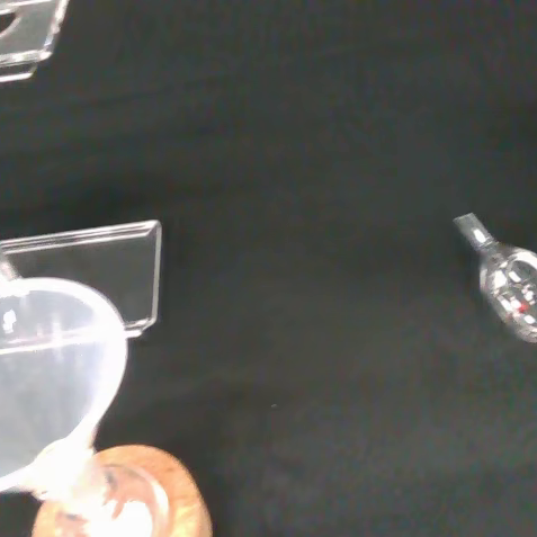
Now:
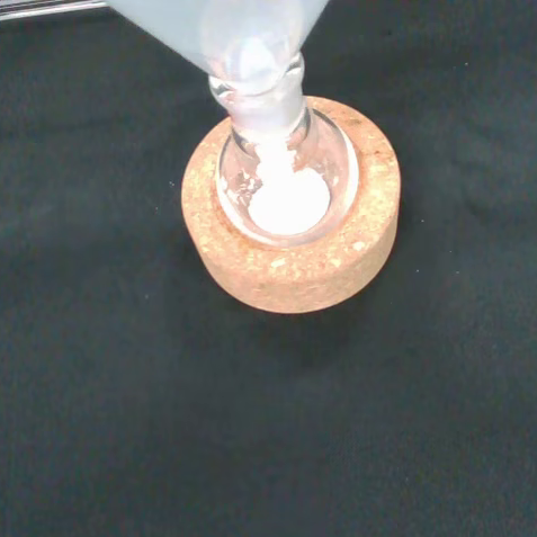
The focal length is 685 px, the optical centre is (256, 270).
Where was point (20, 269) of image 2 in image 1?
out of view
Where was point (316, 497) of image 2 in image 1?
out of view
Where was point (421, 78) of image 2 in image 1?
[242, 416]
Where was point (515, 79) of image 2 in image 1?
[310, 419]
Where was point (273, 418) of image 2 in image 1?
out of view
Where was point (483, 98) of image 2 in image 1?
[286, 435]
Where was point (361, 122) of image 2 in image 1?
[177, 468]
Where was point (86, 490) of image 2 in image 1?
out of view
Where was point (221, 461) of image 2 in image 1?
out of view
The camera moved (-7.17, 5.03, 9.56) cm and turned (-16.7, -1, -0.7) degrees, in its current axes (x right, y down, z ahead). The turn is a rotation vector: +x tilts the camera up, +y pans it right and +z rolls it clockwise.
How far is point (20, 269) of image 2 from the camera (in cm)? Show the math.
Same point in image 1: out of view, so can't triangulate
Depth by eye ≈ 28.2 cm
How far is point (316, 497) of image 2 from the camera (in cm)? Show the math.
Same point in image 1: out of view, so can't triangulate
Depth by eye ≈ 22.8 cm
